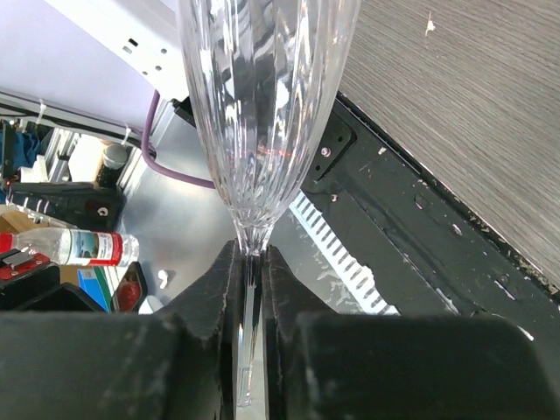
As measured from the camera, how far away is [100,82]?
630 millimetres

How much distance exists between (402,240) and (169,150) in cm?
47.2

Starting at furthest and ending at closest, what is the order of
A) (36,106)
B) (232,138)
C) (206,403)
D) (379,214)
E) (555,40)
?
(36,106) → (379,214) → (555,40) → (232,138) → (206,403)

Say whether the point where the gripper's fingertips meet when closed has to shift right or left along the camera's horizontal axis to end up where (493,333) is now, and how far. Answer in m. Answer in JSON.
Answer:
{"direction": "right", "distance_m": 0.030}

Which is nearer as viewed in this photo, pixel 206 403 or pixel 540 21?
pixel 206 403

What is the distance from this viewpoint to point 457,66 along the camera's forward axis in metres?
0.35

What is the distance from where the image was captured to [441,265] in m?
0.33

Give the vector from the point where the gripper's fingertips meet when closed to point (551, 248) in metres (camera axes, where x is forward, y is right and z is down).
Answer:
(0.135, 0.209, 0.011)

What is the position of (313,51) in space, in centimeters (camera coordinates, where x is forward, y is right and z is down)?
(9.0, 0.8, -3.8)

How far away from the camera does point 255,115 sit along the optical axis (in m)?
0.09

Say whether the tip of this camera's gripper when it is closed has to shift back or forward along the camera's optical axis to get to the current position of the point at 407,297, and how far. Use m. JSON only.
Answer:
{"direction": "forward", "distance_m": 0.200}

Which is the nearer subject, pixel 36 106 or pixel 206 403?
pixel 206 403

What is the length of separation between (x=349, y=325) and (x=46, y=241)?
689 mm

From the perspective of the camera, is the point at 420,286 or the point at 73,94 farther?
the point at 73,94

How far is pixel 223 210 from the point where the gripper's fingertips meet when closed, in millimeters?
412

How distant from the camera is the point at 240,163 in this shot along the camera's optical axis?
10.0cm

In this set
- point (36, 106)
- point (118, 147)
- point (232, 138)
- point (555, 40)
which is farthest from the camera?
point (118, 147)

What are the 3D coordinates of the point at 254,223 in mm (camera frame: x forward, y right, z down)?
(110, -8, 4)

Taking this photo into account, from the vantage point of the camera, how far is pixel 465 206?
0.33 meters

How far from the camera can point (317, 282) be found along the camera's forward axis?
420 mm

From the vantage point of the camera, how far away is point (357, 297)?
383mm

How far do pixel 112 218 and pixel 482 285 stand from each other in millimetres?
693

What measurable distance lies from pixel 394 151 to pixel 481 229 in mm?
110

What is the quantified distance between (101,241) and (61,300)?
563 mm

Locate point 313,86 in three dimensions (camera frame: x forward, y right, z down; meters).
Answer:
(0.094, 0.008, -0.031)

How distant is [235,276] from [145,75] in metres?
0.30

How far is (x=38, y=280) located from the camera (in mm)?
134
